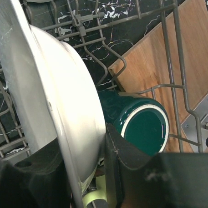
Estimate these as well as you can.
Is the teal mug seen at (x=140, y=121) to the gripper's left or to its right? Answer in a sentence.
To reach the teal mug seen at (x=140, y=121), the hand has to go right.
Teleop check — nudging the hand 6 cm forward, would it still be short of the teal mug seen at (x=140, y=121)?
no
